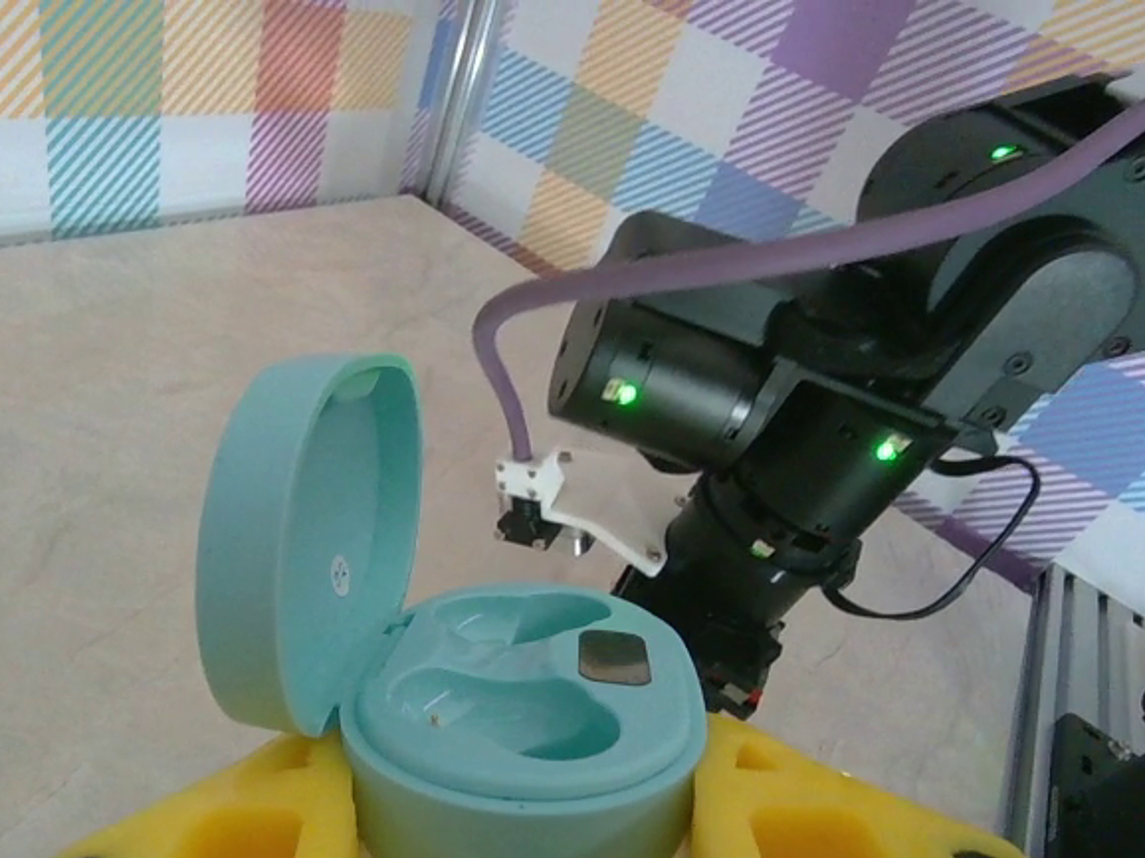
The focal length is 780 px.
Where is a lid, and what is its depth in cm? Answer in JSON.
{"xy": [313, 494], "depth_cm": 8.8}
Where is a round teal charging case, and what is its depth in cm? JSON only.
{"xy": [523, 722], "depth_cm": 8.5}
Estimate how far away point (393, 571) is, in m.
0.111
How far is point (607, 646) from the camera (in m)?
0.094
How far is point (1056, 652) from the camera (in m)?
0.575
